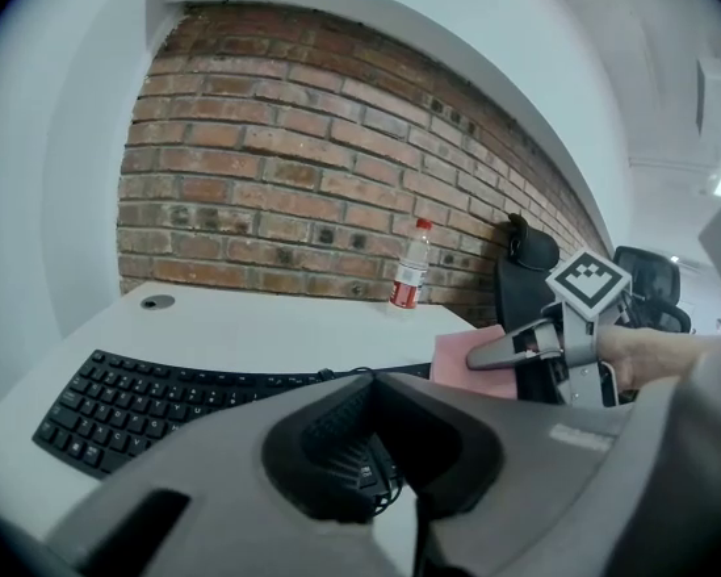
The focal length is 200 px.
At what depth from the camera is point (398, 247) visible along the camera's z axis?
500mm

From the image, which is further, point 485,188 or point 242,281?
point 485,188

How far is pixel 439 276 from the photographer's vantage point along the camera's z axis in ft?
1.872

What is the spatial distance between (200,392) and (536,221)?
1.103 metres

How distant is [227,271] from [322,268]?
21.4 cm

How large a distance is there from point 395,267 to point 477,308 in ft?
1.323

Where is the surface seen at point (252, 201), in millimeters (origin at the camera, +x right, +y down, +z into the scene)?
(-224, -178, 364)

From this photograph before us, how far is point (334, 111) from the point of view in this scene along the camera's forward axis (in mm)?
344

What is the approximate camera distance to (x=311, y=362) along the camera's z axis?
0.262m

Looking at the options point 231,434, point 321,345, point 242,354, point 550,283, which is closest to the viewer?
point 231,434

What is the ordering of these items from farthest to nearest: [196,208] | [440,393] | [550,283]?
1. [196,208]
2. [550,283]
3. [440,393]

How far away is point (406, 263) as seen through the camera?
40.2 cm

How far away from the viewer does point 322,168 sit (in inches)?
15.11

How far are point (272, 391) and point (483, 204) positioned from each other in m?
0.705

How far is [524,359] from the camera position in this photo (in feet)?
0.513

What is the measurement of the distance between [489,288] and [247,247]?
30.73 inches

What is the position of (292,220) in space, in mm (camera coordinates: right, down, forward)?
(-147, -146, 402)

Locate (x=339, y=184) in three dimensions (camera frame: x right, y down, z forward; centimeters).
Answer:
(-4.8, -22.9, 40.6)

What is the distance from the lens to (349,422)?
0.081m

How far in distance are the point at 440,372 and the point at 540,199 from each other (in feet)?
3.021

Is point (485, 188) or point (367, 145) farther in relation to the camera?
point (485, 188)

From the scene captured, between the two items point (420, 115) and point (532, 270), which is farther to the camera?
point (532, 270)

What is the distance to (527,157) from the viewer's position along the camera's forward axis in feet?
1.754
